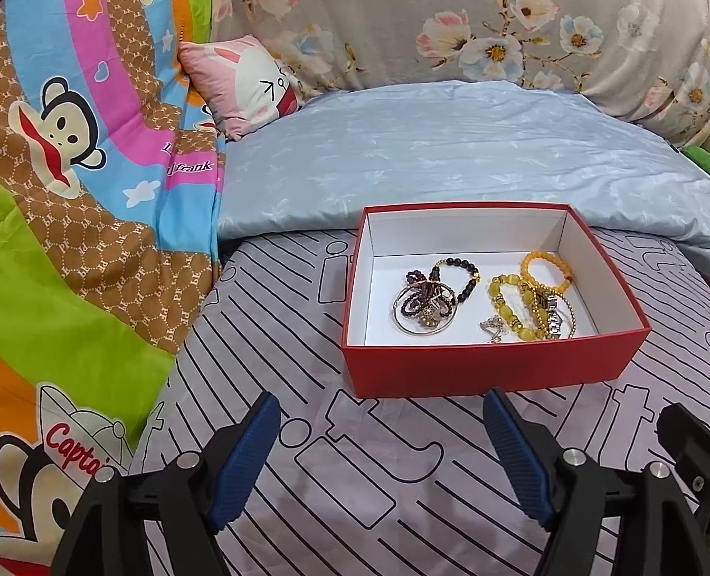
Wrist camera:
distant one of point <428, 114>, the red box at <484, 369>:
point <428, 114>
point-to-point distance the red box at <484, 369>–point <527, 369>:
0.033 meters
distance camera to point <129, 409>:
0.251 meters
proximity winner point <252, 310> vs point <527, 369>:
point <527, 369>
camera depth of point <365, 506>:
0.179 meters
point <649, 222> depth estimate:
0.320 meters
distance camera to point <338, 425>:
0.228 meters
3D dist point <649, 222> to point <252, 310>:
0.548 meters
